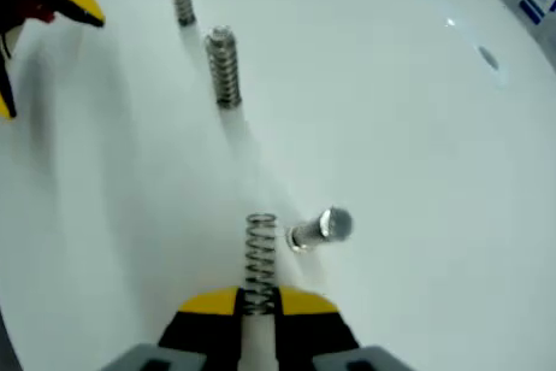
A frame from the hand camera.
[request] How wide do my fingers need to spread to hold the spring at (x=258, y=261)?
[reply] 1.5 cm
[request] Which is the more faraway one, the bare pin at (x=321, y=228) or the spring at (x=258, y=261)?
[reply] the spring
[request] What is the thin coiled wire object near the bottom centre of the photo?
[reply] It is a metal spring.
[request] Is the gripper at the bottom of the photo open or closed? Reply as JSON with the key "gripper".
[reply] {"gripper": "closed"}
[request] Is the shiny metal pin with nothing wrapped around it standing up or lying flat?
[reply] Standing up
